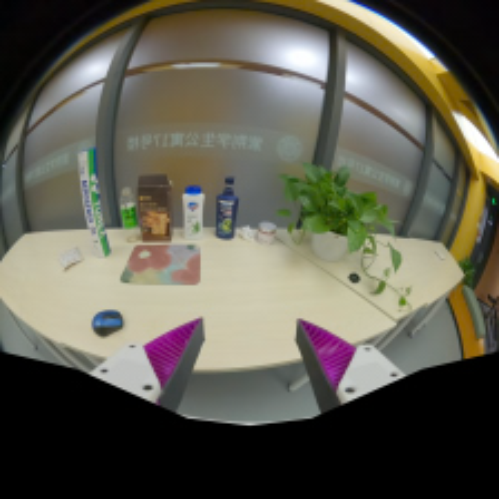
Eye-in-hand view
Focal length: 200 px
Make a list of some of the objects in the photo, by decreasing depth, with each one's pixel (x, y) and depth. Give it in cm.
- crumpled white tissue: [248, 232], 77.8 cm
- small white jar: [266, 232], 74.1 cm
- dark blue pump bottle: [226, 201], 67.5 cm
- white bottle: [192, 197], 63.6 cm
- brown box: [154, 208], 61.0 cm
- green potted plant: [337, 219], 60.1 cm
- white bottle: [128, 208], 58.4 cm
- floral mouse pad: [148, 263], 57.0 cm
- blue computer mouse: [103, 324], 32.5 cm

